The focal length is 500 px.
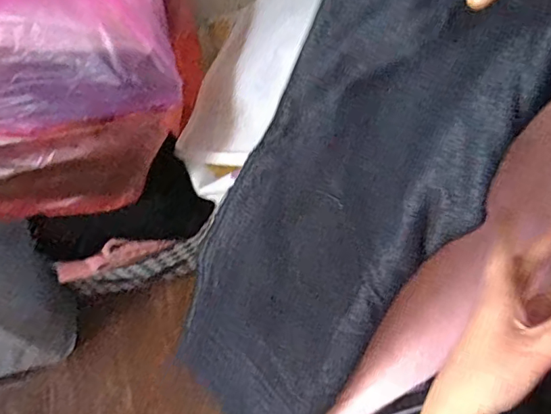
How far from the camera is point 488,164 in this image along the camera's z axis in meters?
0.232

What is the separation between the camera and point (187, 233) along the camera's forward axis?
2.360ft

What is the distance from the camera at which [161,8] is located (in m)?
0.624

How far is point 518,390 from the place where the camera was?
0.284 metres

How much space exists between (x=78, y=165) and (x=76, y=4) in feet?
0.562

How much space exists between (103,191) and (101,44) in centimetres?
16.7

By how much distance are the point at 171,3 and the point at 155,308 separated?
488 mm

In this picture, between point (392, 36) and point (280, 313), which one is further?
point (280, 313)

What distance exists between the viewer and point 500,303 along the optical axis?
309 millimetres

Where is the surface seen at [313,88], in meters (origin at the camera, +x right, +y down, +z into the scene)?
(0.028, -0.084, 0.348)

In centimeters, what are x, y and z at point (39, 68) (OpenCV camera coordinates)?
(-24.5, -14.7, 55.1)

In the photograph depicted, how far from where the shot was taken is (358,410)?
385mm

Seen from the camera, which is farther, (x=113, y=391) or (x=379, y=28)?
(x=113, y=391)

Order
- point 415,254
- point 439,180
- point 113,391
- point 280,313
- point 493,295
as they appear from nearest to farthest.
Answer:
point 439,180, point 415,254, point 493,295, point 280,313, point 113,391

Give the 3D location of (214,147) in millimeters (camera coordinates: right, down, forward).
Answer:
(-79, -81, 682)

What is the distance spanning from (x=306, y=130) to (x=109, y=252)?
1.442 ft

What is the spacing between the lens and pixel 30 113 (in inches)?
21.86

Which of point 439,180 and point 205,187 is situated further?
point 205,187

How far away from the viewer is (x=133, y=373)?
0.837 m

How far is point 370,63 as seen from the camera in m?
0.313

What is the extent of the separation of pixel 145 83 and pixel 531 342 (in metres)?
0.472

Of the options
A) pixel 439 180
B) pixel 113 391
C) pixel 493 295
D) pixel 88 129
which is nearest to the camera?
pixel 439 180
